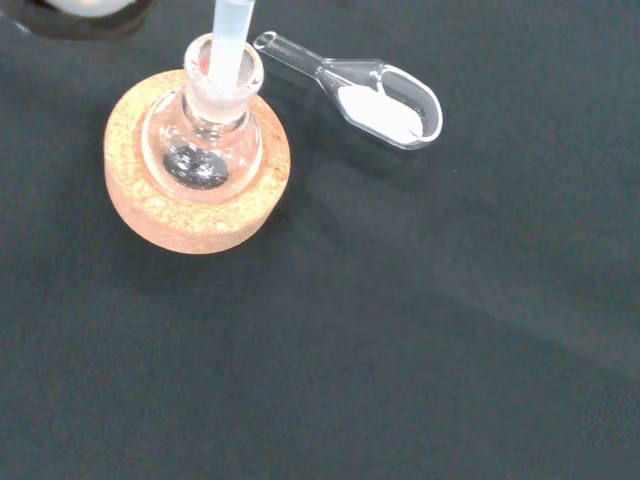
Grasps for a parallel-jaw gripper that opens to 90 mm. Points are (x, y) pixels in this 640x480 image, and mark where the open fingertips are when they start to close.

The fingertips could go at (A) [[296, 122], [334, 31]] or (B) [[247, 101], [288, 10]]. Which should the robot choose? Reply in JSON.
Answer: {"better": "A", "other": "off_balance"}

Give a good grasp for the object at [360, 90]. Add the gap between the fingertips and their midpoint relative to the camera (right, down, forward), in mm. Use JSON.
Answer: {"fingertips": [[311, 105], [330, 52]], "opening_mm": 36, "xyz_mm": [-1, -86, 322]}

